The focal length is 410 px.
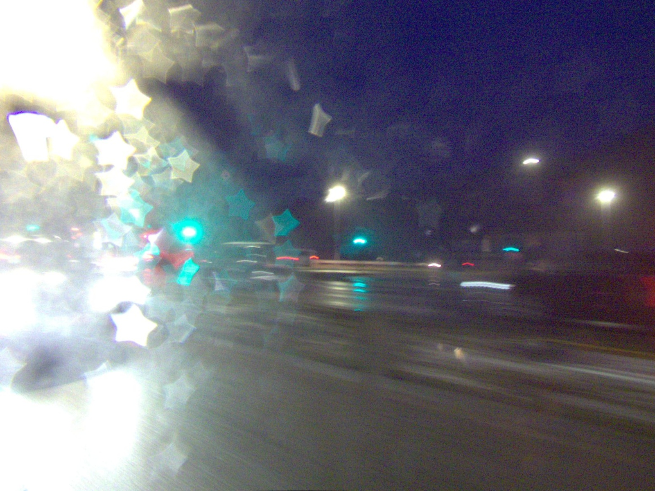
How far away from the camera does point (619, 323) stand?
7103 millimetres

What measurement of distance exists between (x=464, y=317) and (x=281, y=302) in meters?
4.28

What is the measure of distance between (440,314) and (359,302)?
8.18ft

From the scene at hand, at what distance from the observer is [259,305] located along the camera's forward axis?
9658mm

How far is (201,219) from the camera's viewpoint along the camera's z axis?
91.9 feet

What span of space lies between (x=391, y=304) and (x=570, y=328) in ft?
13.8

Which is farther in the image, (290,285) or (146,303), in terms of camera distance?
(290,285)

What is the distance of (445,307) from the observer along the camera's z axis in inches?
398

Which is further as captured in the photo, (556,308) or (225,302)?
(225,302)

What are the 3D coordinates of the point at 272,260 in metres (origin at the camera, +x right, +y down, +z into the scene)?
(-1.80, 0.46, 13.28)

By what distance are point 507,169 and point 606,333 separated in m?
26.4

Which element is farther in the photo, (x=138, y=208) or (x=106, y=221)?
(x=106, y=221)

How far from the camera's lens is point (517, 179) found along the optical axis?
102ft

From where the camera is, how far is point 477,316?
8649mm

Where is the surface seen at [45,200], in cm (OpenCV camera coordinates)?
(-1126, -175, 1570)

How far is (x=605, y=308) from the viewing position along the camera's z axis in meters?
7.13

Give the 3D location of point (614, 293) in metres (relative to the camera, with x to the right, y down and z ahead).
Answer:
(4.75, 0.77, 7.06)

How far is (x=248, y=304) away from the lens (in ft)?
32.0

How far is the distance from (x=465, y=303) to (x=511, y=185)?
76.1 feet

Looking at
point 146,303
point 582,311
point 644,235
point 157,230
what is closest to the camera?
point 582,311

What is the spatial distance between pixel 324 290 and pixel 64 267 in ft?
28.3

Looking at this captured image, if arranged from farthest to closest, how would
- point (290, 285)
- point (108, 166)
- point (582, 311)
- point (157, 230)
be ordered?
point (157, 230), point (108, 166), point (290, 285), point (582, 311)

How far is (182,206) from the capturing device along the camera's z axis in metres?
27.6
